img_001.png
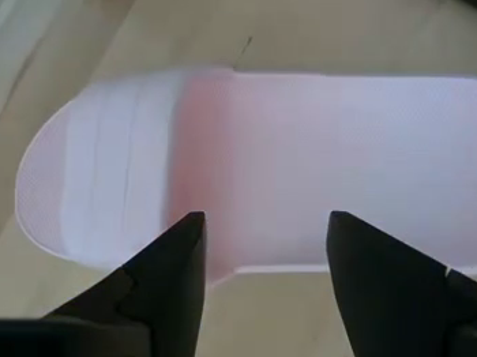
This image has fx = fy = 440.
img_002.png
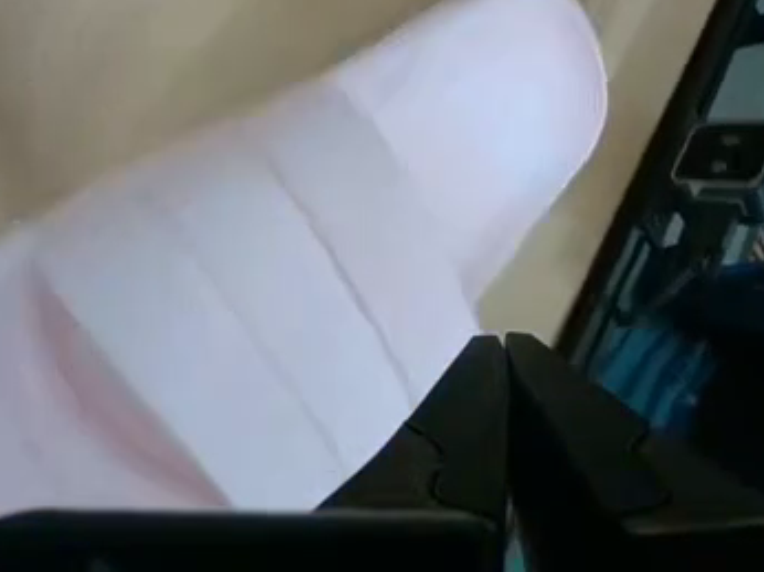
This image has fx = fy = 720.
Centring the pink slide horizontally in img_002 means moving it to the right.
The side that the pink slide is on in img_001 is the right.
